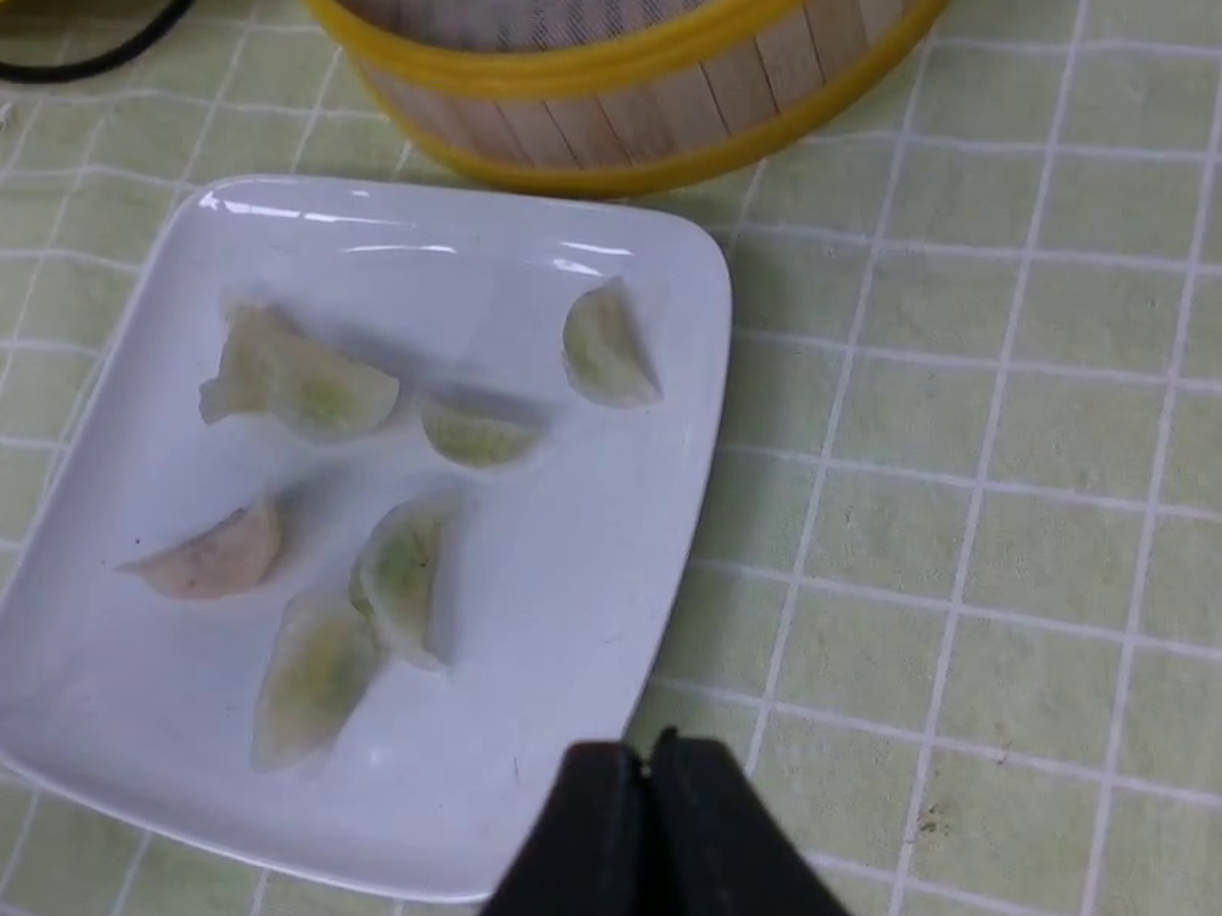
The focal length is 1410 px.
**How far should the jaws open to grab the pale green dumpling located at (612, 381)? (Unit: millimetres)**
26 mm

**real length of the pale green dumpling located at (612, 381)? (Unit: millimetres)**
41 mm

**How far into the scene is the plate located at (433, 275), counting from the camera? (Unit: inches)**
19.9 in

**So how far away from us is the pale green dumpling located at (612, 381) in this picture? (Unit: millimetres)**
458 mm

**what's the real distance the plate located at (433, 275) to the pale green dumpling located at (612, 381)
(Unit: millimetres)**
90 mm

